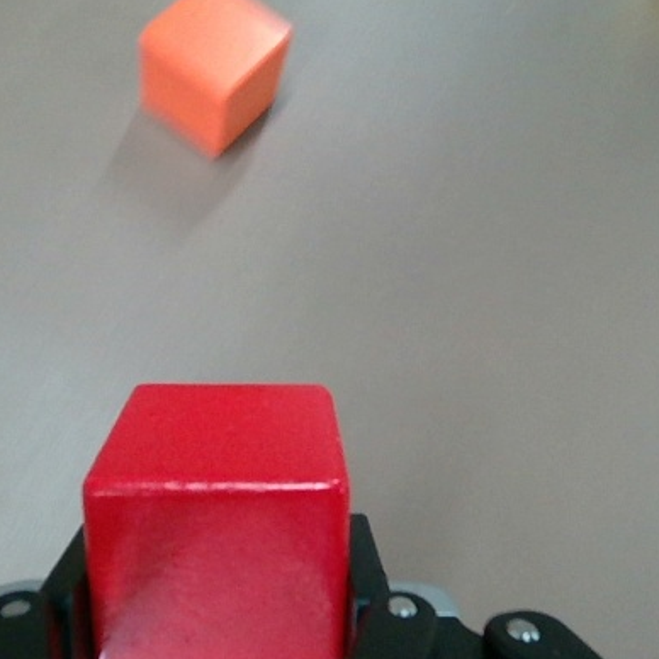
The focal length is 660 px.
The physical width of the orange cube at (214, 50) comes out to 0.065m.
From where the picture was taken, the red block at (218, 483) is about 0.121m away.
